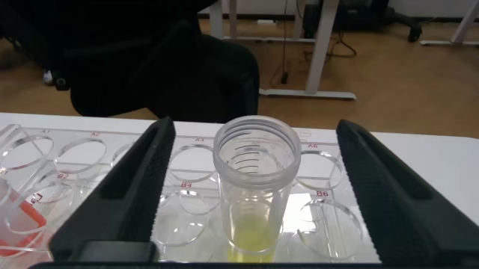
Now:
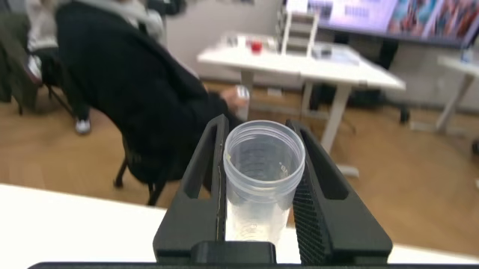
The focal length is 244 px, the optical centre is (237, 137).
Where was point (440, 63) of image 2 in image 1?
out of view
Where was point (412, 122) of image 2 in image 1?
[423, 41]
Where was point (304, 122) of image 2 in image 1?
[296, 49]
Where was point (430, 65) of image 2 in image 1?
out of view
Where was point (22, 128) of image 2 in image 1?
out of view
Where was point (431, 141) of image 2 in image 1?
[444, 58]
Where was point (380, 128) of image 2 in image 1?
[385, 50]
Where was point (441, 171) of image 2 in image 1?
[451, 89]
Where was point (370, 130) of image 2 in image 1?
[373, 52]
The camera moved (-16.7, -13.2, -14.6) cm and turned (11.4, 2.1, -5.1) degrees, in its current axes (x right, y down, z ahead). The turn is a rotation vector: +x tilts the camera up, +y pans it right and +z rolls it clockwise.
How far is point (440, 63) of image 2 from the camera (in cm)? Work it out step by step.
In image 1: out of view, so can't triangulate
Depth ≈ 222.1 cm
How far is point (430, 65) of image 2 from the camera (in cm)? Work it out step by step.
In image 1: out of view, so can't triangulate
Depth ≈ 281.6 cm
